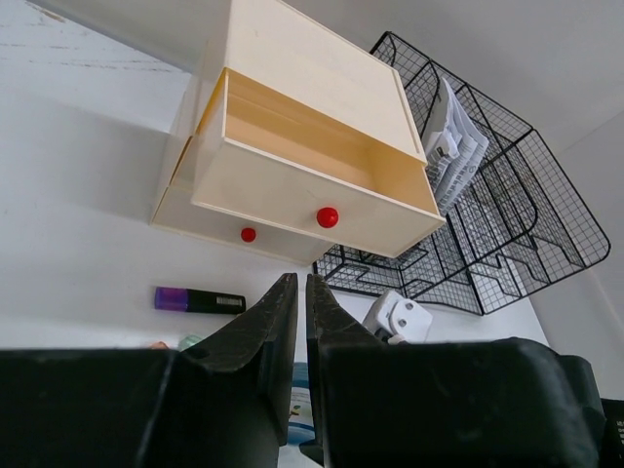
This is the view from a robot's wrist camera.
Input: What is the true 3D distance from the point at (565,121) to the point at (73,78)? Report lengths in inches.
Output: 37.2in
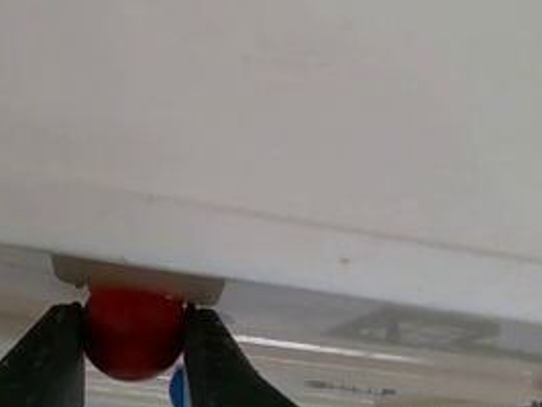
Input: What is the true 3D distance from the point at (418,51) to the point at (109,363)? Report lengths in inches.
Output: 2.9in
